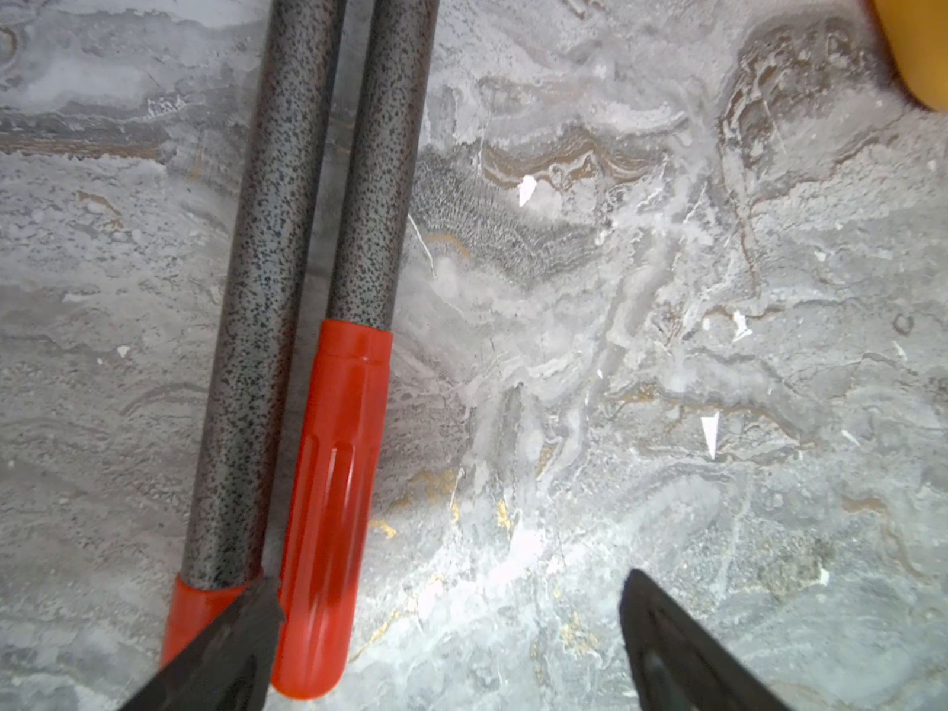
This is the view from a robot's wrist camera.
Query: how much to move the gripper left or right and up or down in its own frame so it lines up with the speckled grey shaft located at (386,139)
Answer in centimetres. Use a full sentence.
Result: The sideways and vertical offset from the gripper's axis to the speckled grey shaft located at (386,139) is 2.1 centimetres to the left and 9.0 centimetres up.
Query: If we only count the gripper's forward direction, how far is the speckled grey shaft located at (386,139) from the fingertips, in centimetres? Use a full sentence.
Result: Along where the gripper points, the separation between its tips and the speckled grey shaft located at (386,139) is 8.2 centimetres.
